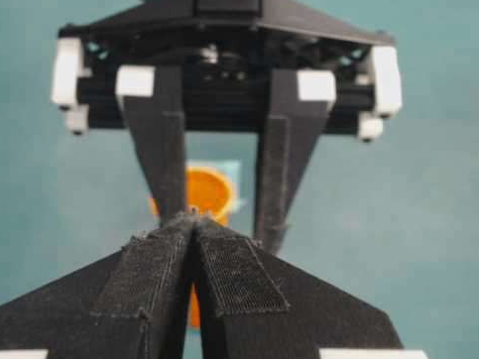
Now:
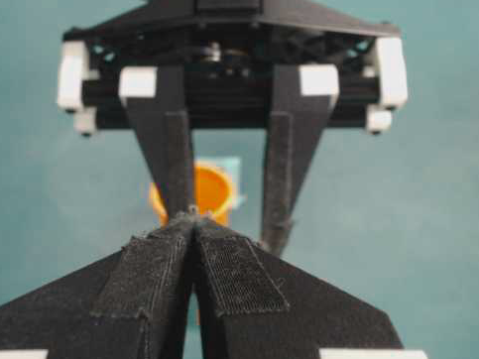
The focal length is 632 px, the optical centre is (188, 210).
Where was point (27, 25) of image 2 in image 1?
[26, 28]
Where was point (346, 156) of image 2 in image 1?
[344, 159]
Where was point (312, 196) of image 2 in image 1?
[311, 200]
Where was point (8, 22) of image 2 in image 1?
[7, 25]
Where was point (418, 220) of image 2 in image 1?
[415, 224]
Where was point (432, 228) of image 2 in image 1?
[430, 231]
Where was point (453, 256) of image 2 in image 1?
[451, 259]
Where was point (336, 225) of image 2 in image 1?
[335, 228]
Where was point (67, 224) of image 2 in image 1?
[67, 226]
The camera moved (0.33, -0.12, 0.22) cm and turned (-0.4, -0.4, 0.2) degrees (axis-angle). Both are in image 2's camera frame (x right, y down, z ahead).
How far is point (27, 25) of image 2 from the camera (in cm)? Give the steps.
Match in image 1: (26, 28)
Lens distortion: small
Without the rotation = (26, 28) rotated by (0.4, 0.4, -0.2) degrees = (30, 24)
Disparity in x = 30 - 27 = 3 px, too small to triangulate
Depth by eye ≈ 73.5 cm
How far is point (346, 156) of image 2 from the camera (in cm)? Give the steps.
Match in image 1: (344, 159)
Lens distortion: small
Without the rotation = (344, 159) rotated by (0.4, 0.4, -0.2) degrees = (349, 154)
Disparity in x = 349 - 346 = 3 px, too small to triangulate
Depth by eye ≈ 55.4 cm
